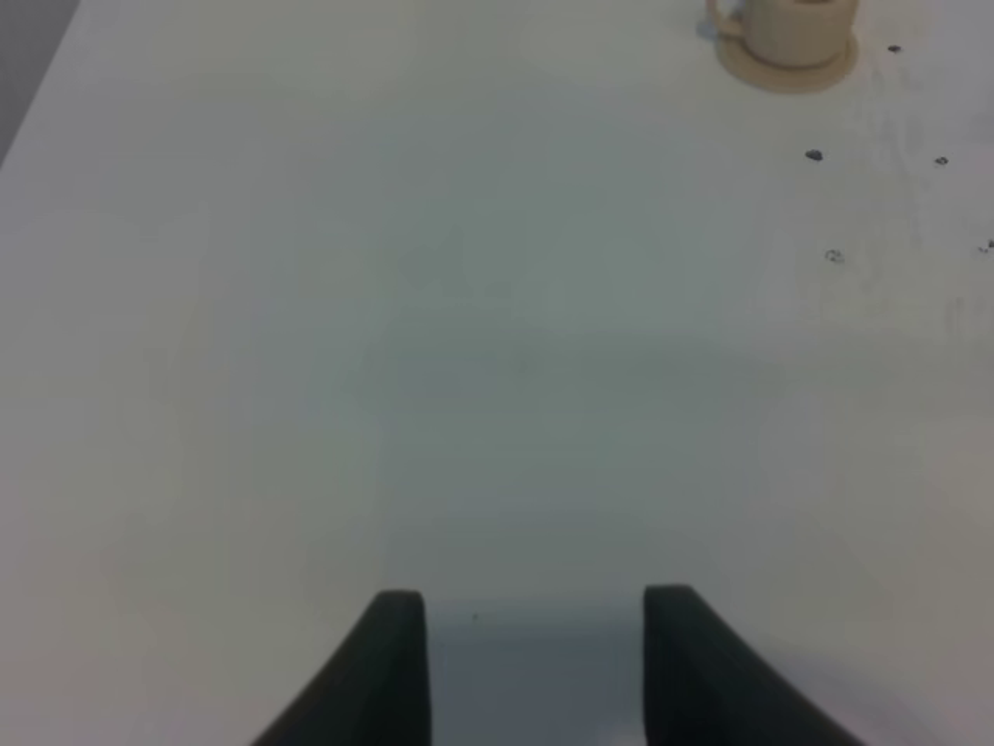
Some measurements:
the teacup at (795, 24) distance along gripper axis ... 15.7 inches
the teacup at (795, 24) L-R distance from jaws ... Right 5.6 inches
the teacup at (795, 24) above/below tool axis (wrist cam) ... Up 2.1 inches
